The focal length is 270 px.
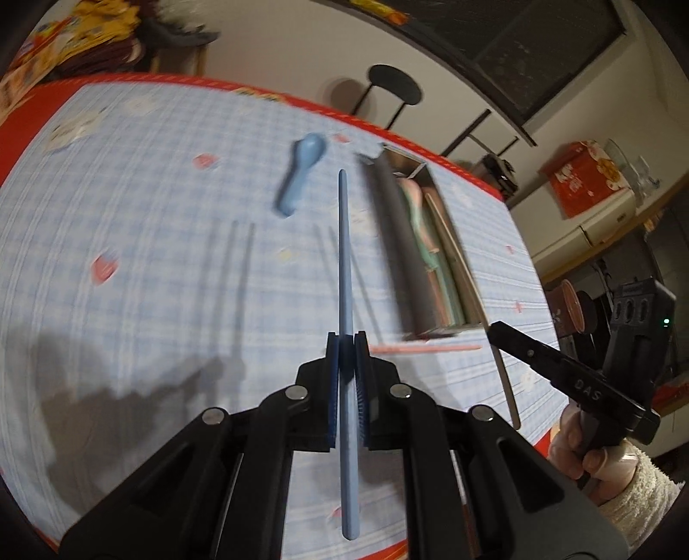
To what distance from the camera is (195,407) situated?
0.15 meters

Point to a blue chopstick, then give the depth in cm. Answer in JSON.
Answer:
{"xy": [345, 259], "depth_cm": 14.8}

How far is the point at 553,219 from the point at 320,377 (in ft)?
6.61

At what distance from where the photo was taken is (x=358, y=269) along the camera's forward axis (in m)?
0.28

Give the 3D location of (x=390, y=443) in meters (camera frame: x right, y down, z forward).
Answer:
(0.014, 0.049, 0.067)

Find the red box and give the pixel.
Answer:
(588,179)

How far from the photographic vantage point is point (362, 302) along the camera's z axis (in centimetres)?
26.6

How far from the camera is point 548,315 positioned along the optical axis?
511 mm

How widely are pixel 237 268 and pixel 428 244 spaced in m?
0.24

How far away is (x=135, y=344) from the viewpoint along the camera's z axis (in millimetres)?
148

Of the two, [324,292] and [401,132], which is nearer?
[324,292]

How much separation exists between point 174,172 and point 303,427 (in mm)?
275

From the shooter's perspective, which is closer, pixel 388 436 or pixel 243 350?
pixel 388 436

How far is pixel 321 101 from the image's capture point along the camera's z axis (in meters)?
1.04

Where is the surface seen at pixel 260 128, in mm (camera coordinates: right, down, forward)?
(-116, -204, 312)

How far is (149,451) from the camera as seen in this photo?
117 mm

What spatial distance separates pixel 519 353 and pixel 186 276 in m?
0.27

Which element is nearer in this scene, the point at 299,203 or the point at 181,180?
the point at 181,180

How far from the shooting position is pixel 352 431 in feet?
0.35
